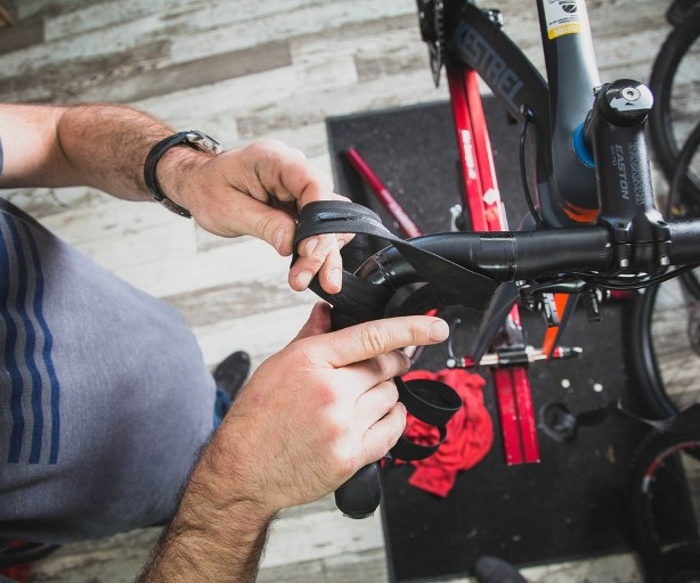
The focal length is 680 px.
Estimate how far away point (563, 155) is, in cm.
90.0
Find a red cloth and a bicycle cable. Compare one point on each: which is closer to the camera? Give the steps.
Red cloth: pixel (458, 433), depth ~ 142.2 cm
Bicycle cable: pixel (522, 165), depth ~ 97.6 cm
Compare the depths: 97.6 < 142.2
Closer: bicycle cable
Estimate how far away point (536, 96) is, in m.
1.037
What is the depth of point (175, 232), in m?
1.669
